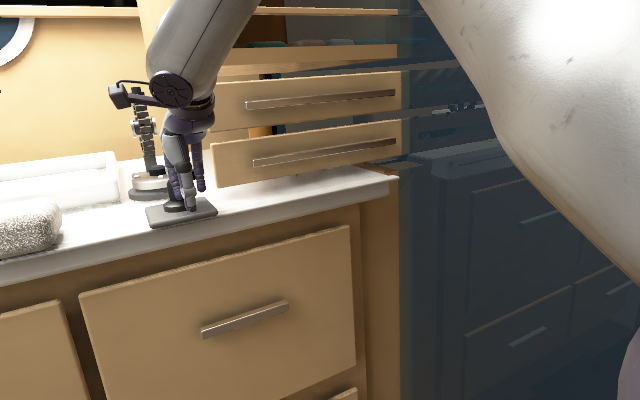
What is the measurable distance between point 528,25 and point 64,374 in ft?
2.646

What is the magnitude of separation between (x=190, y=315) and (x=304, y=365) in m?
0.309

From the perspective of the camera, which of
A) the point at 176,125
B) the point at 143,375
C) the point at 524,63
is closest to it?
the point at 524,63

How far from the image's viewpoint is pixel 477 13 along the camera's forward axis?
150mm

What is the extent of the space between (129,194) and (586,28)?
2.730ft

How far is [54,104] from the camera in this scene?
1.434 metres

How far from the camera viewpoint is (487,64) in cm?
15.1

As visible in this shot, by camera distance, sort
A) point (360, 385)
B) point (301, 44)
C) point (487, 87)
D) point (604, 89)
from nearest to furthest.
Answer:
point (604, 89) → point (487, 87) → point (360, 385) → point (301, 44)

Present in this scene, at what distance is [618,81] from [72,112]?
1.725 meters

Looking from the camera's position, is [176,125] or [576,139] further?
[176,125]

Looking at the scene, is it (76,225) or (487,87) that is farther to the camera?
(76,225)

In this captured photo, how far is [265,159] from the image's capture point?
2.502ft

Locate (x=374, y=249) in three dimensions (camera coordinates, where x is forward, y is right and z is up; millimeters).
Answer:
(1007, 142, -129)

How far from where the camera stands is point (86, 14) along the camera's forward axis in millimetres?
1377

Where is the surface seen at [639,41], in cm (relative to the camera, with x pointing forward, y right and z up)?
(10.4, 8.6, 4.3)

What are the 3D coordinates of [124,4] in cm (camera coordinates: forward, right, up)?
(142.7, -72.1, 72.1)

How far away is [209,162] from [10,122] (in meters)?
0.826

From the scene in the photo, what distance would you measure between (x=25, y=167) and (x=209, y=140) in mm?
756

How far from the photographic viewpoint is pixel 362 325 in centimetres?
100.8

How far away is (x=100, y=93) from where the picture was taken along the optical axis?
4.899 ft

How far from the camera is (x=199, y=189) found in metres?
0.663

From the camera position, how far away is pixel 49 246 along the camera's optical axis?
0.561 m

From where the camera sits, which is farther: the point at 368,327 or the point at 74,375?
the point at 368,327
